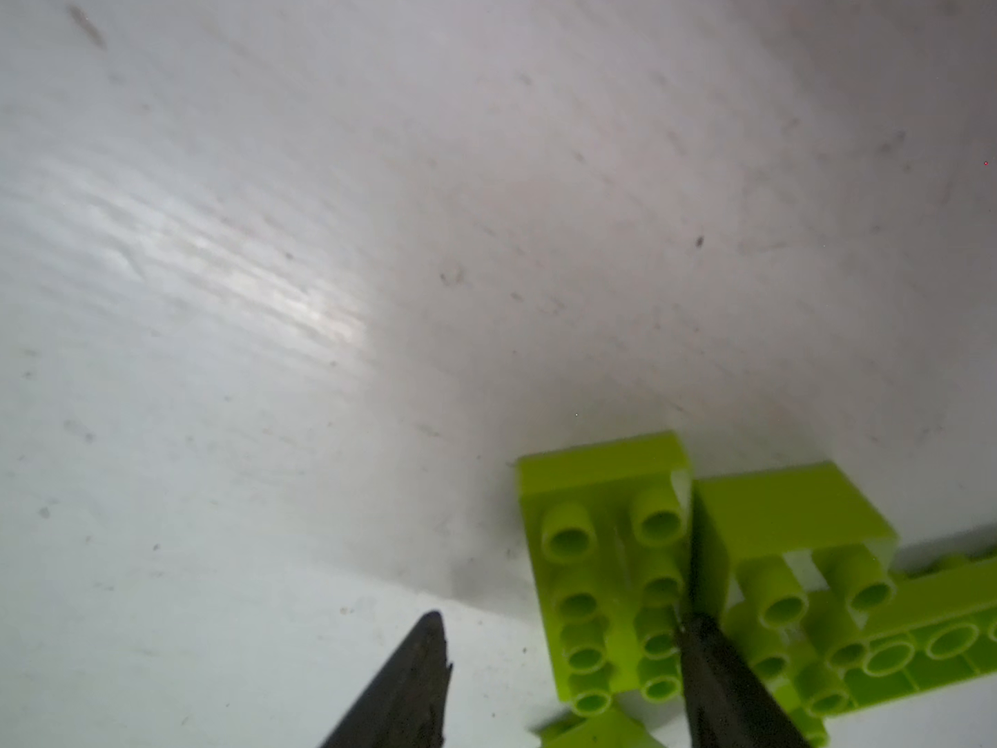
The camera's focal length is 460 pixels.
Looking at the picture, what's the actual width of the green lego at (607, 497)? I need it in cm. 3.0 cm
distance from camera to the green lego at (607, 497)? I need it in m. 0.083 m
